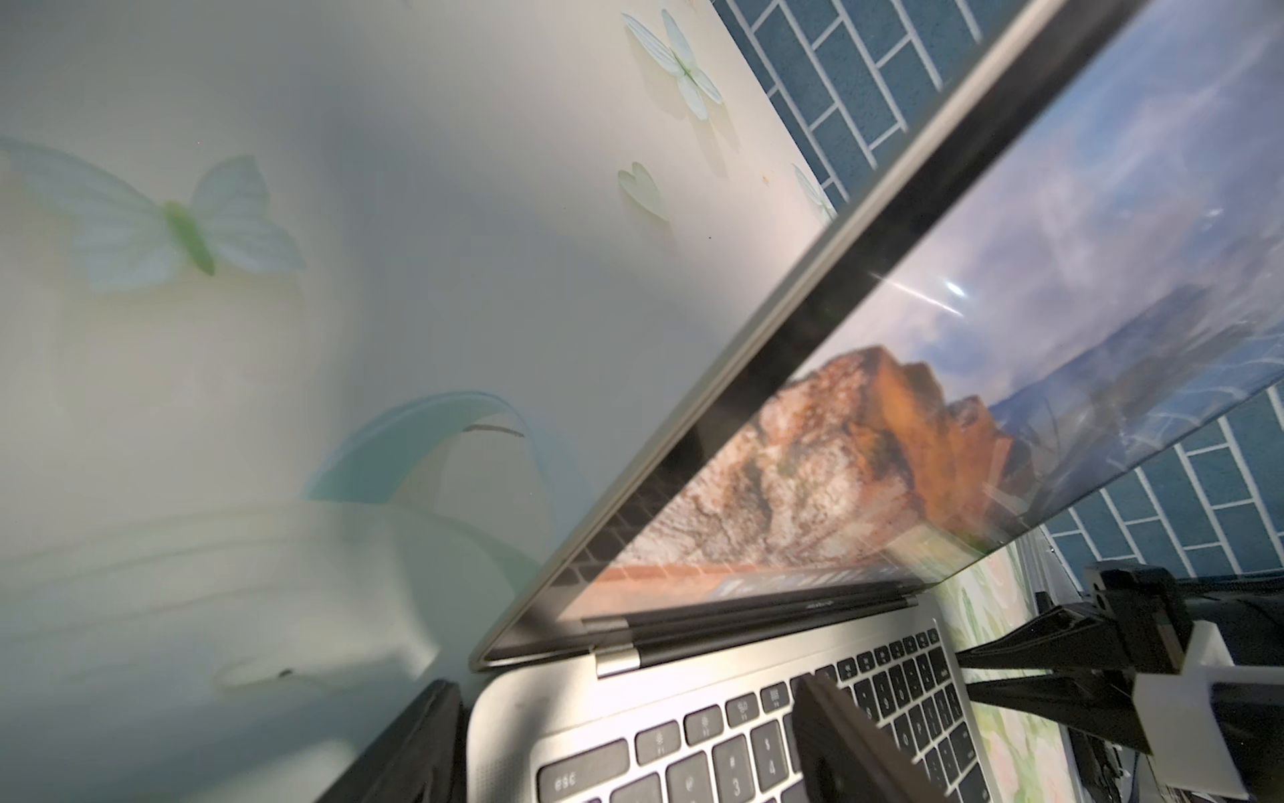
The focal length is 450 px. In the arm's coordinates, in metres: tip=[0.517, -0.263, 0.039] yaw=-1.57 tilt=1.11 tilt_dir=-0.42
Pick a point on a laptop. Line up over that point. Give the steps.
Laptop: at (769, 581)
Spot straight below the gripper: (586, 685)
Error right in the picture ~ 0.050 m
Error up in the picture ~ 0.024 m
Picture right, in the arm's axes = (cos(yaw), sin(yaw)) = (cos(-1.57), sin(-1.57)) = (0.001, -1.000)
Picture up, in the arm's axes = (-sin(yaw), cos(yaw)) = (1.000, 0.001)
Move = error right * picture right + error up * picture up = 0.050 * (0.001, -1.000) + 0.024 * (1.000, 0.001) = (0.024, -0.050) m
Goal = tip + move = (0.517, -0.263) + (0.024, -0.050) = (0.541, -0.313) m
Length of the move = sqrt(0.024**2 + (-0.050)**2) = 0.055 m
Lined up before the move (within 0.02 m)? 0.055 >= 0.02, so no
